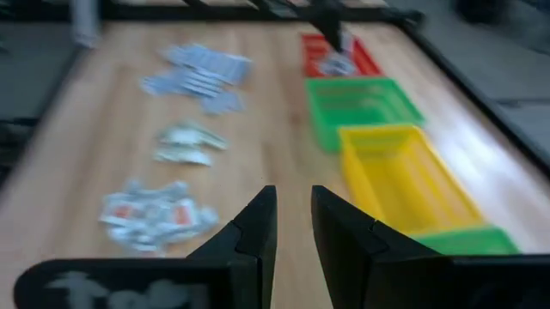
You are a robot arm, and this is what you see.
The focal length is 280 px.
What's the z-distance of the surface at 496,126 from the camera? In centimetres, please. 47.8 cm.
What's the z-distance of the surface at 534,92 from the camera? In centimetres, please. 217.3 cm.
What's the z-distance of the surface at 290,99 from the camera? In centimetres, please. 49.3 cm.
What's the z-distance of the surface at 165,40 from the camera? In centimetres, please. 60.2 cm.
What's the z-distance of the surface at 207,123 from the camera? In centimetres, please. 43.7 cm.
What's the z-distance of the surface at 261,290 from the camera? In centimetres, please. 6.2 cm.
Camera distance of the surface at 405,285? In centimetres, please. 4.6 cm.
